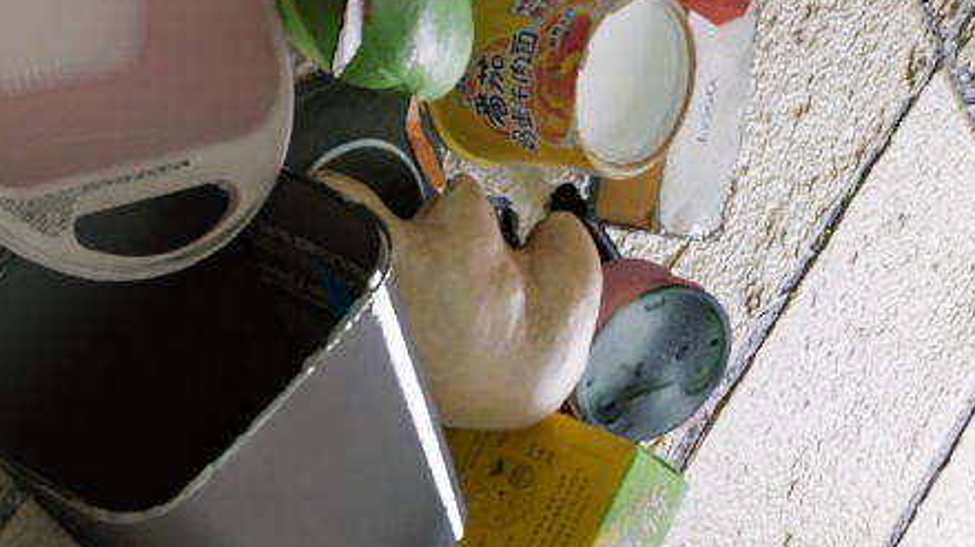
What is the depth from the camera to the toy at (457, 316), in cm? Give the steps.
Edges: (313, 172), (560, 408)
Real span across the line of sight ≈ 19.2 cm
Apparent span = √((560 - 313)² + (408 - 172)²) = 342 px
Focal length ≈ 2030 px
Distance from the camera = focal length · real span / apparent span = 2030 · 19.2 / 342 = 114.0 cm
